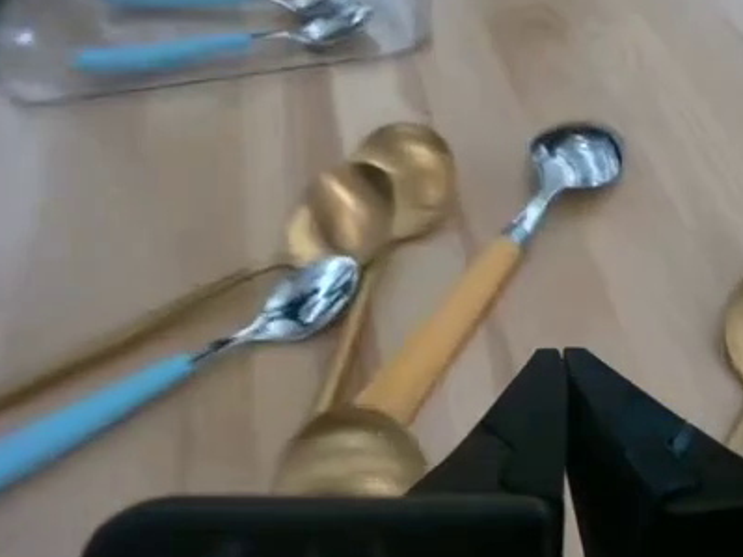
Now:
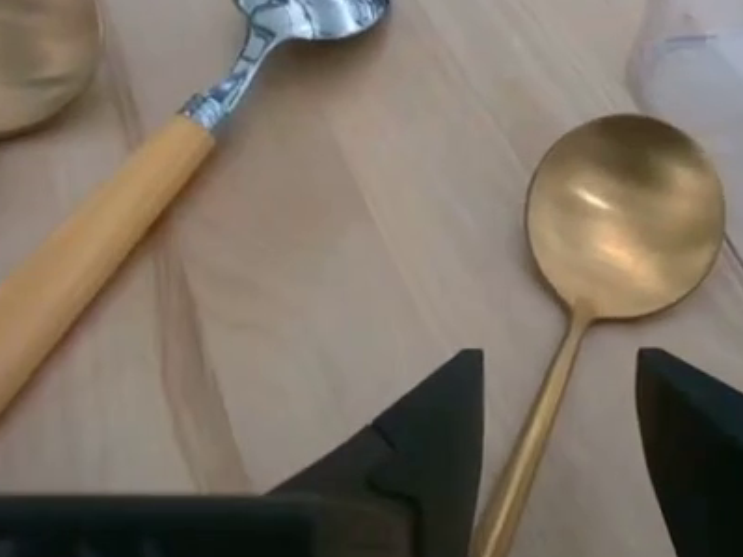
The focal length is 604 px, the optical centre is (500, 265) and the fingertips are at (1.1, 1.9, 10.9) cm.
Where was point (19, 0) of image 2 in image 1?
[419, 165]
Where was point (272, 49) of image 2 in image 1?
[555, 193]
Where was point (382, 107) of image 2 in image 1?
[622, 232]
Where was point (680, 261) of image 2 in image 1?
out of view
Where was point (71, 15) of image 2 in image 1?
[442, 172]
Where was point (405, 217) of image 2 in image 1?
[637, 313]
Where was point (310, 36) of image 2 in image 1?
[576, 184]
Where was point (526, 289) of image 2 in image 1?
[720, 372]
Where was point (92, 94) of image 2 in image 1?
[446, 214]
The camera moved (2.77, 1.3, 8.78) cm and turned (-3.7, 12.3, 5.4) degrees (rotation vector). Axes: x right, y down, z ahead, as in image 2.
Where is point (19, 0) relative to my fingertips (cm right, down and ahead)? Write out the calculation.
Match in image 1: (419, 165)
Lens distortion: small
Corrected for the turn = (419, 165) rotated by (3.7, -12.3, -5.4) degrees = (267, 133)
Parallax in x = 267 - 19 = 248 px
Pixels from centre = 267 - 500 = -233 px
Depth = (focal length * move right - pixels from centre * move ahead) / parallax = (604 * 2.77 - (-233) * 8.78) / 248 = (1673.08 - (-2045.74)) / 248 = 3718.82 / 248 = 15.0 cm
Right of the camera: about -12.1 cm
Down from the camera: about -6.7 cm
From the fingertips = (right, down, depth) - fingertips = (-12.1, -6.7, 15.0) - (1.1, 1.9, 10.9) = (-13.2, -8.6, 4.1) cm
Between the fingers? no
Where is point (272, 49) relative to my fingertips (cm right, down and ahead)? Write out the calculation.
Match in image 1: (555, 193)
Lens distortion: small
Corrected for the turn = (555, 193) rotated by (3.7, -12.3, -5.4) degrees = (416, 154)
Parallax in x = 416 - 272 = 144 px
Pixels from centre = 416 - 500 = -84 px
Depth = (focal length * move right - pixels from centre * move ahead) / parallax = (604 * 2.77 - (-84) * 8.78) / 144 = (1673.08 - (-737.52)) / 144 = 2410.6 / 144 = 16.7 cm
Right of the camera = (x - centre x) * depth / focal length = (272 - 500) * 16.7 / 604 = -6.3 cm
Down from the camera = (y - centre y) * depth / focal length = (49 - 265) * 16.7 / 604 = -6.0 cm
From the fingertips = (right, down, depth) - fingertips = (-6.3, -6.0, 16.7) - (1.1, 1.9, 10.9) = (-7.4, -7.9, 5.8) cm
Between the fingers? no
